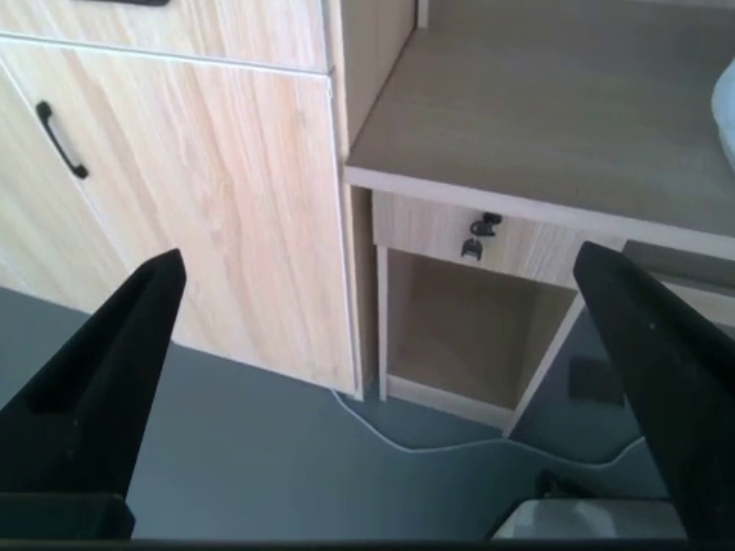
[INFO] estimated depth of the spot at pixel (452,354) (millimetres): 1034
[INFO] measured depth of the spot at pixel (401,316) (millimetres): 967
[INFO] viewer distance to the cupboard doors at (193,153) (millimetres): 619
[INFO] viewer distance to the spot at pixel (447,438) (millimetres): 1055
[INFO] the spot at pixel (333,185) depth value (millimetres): 597
